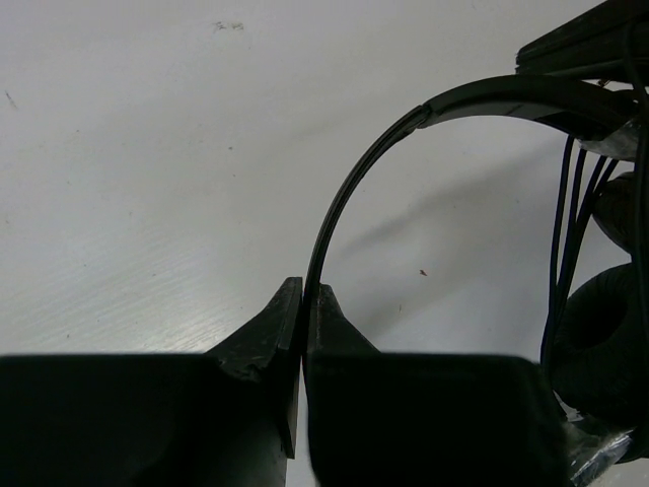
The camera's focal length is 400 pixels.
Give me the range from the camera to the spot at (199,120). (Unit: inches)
12.2
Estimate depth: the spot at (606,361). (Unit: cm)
14.3
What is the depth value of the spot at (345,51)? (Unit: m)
0.351
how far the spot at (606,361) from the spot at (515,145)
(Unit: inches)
10.3
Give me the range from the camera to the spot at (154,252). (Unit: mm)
279
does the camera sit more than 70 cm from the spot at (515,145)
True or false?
false
